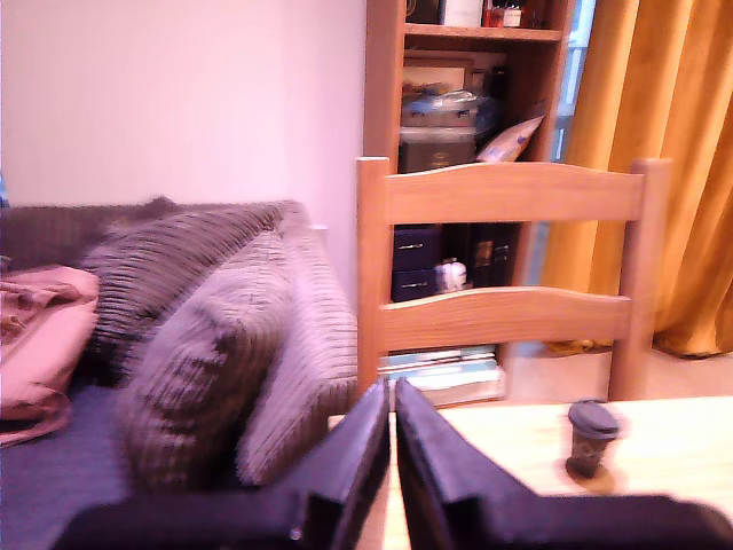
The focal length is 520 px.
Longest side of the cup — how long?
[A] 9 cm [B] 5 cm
[B]
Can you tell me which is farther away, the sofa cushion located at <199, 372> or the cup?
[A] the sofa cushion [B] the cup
[A]
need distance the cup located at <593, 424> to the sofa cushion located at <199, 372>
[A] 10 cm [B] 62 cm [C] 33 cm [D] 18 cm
[C]
